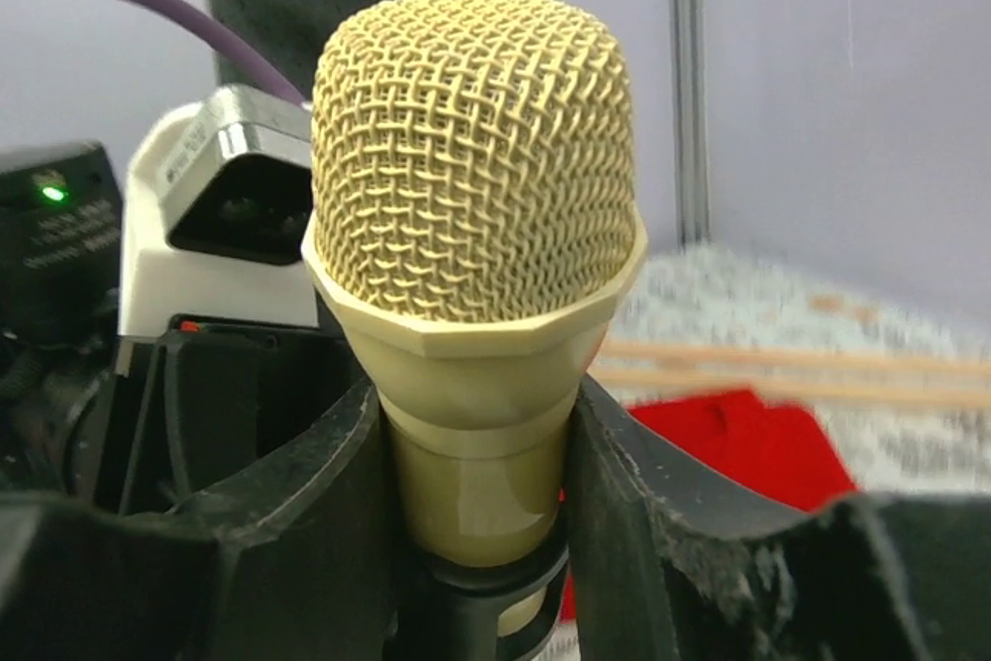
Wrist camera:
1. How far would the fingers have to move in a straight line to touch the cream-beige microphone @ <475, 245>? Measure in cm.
It's 7.0 centimetres.
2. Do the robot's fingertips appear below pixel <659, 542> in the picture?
No.
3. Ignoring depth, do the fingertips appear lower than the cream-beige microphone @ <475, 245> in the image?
Yes.
